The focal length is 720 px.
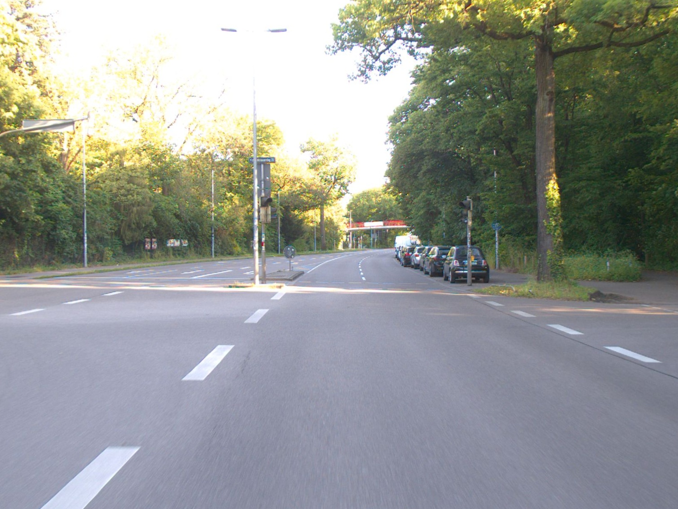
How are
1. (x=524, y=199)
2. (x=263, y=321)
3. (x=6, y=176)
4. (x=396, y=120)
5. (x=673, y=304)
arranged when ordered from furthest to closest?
(x=396, y=120) > (x=524, y=199) > (x=6, y=176) > (x=673, y=304) > (x=263, y=321)

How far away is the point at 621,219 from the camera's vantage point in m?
45.3

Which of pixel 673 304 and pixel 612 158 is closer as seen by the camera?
pixel 673 304

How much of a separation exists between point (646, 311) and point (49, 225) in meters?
32.5

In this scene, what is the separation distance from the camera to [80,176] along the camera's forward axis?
44.8m

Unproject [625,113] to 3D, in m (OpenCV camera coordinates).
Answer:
(15.13, -7.10, 38.04)

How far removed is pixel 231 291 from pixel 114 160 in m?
33.8

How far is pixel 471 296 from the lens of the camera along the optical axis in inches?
837

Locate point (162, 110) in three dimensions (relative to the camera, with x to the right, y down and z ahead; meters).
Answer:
(-16.39, -12.75, 67.15)

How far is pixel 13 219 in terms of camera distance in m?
37.3

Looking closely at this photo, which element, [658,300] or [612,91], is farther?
[612,91]

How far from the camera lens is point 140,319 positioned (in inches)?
574

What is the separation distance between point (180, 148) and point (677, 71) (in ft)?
166

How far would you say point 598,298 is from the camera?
20.5 meters

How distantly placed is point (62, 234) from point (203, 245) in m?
32.3

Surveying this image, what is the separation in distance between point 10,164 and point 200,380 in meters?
28.0

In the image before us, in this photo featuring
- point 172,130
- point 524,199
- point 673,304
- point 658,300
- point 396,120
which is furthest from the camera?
point 172,130

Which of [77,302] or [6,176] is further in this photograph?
[6,176]

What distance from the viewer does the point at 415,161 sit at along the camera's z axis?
5502 cm

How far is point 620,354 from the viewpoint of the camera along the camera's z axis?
10.5 meters

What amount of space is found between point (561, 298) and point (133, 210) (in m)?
37.9

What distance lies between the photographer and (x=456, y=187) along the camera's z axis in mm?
52873

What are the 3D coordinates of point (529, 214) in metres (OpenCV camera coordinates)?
(9.87, -1.96, 37.29)
